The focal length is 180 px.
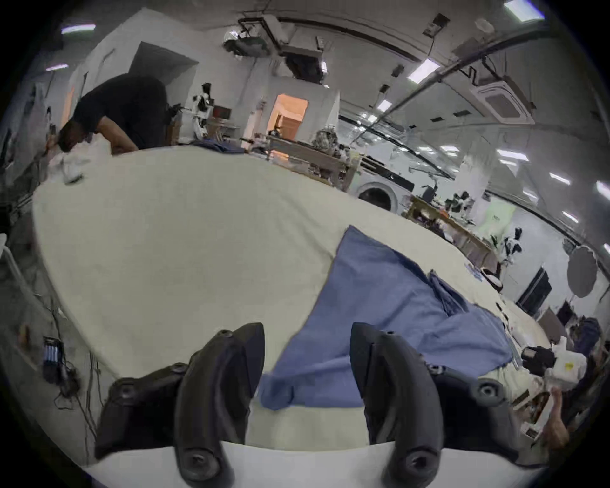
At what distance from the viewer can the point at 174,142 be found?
327.3 cm

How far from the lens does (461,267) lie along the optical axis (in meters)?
0.729

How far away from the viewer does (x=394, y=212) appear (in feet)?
5.379

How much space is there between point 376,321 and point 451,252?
1059 mm

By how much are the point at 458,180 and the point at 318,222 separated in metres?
7.734

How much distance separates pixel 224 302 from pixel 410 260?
1.526 feet

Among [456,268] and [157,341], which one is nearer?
[157,341]

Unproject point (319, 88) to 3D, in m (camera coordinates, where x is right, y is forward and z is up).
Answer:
(0.478, 4.752, 5.442)

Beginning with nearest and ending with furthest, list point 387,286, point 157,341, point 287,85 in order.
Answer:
point 157,341
point 387,286
point 287,85

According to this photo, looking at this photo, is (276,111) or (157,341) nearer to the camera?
(157,341)

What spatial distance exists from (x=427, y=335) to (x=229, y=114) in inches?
253.26

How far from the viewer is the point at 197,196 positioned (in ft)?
1.209

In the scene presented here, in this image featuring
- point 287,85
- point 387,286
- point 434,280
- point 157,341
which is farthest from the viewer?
point 287,85

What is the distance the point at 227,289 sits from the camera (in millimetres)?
214

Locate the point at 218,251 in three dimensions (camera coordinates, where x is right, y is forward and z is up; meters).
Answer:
(-0.135, 0.260, -0.011)

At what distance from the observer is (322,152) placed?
1678 mm

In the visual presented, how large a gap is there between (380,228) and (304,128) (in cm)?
631.0

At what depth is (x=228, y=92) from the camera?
4.044 metres

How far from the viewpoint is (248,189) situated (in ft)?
1.650

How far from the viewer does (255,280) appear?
24.5 centimetres

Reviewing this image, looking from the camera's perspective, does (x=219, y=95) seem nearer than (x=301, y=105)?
Yes

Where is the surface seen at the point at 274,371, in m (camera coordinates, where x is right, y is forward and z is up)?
(-0.032, 0.156, -0.131)

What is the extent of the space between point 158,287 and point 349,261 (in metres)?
0.332
